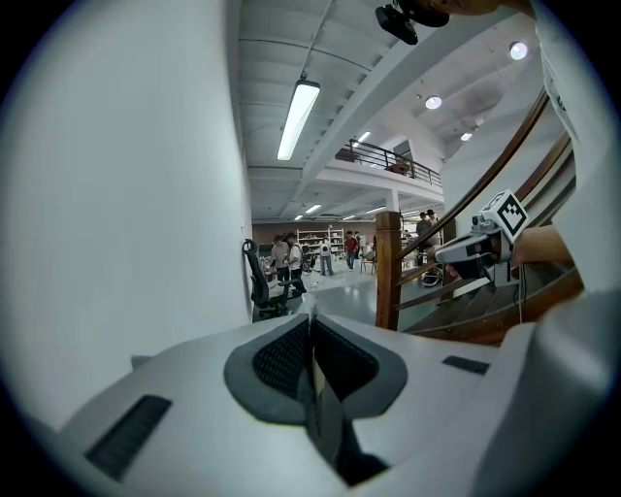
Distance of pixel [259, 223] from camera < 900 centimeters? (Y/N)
Y
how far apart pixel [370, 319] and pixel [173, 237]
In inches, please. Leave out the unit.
84.2
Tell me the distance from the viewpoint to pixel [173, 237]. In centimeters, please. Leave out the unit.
32.0
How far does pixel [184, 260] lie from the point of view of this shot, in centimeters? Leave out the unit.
38.2
